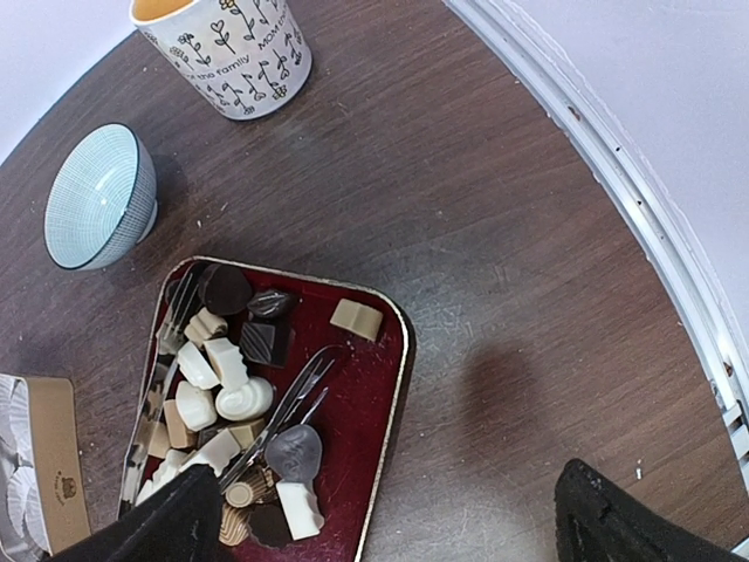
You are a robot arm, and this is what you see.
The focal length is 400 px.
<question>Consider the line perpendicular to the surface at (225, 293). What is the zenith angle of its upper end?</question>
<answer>Roughly 64°</answer>
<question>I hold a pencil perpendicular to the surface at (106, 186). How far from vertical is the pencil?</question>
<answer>Roughly 28°</answer>
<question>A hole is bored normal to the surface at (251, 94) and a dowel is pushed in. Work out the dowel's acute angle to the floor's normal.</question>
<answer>Roughly 89°</answer>
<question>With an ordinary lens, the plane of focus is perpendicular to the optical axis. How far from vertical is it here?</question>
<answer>Roughly 74°</answer>
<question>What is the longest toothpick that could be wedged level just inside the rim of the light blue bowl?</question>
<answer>Roughly 11 centimeters</answer>
